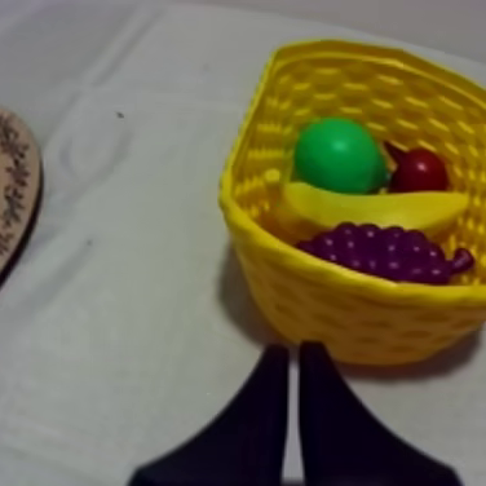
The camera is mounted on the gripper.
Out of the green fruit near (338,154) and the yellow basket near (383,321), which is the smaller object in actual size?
The green fruit

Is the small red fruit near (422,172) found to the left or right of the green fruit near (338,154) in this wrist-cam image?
Right

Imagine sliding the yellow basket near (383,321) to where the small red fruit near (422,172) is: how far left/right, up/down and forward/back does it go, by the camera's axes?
5.0 cm to the right, 9.5 cm up, 13.6 cm forward

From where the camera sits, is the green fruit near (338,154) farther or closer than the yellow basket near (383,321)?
Farther

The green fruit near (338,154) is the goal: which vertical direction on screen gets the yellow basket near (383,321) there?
Up

